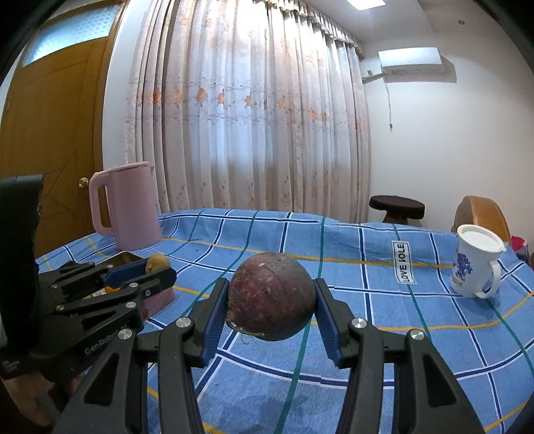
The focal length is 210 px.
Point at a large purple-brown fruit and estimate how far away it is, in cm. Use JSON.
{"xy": [271, 294], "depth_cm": 9.1}
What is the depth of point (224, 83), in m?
1.05
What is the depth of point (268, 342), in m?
0.20
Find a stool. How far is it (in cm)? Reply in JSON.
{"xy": [399, 208], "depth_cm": 164.2}
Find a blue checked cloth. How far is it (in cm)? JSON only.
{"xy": [258, 386], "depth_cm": 14.5}
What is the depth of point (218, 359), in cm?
17.3
